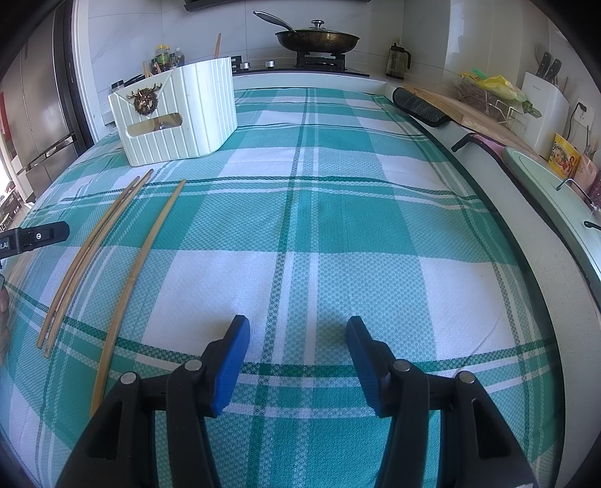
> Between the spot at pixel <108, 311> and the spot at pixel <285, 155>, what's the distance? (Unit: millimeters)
About 237 mm apart.
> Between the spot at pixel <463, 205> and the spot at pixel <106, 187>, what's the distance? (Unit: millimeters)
About 454 mm apart.
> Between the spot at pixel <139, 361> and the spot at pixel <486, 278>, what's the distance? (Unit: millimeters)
About 253 mm apart.
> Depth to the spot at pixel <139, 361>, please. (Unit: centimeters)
That's 10.4 cm.
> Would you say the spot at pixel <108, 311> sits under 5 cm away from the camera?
no
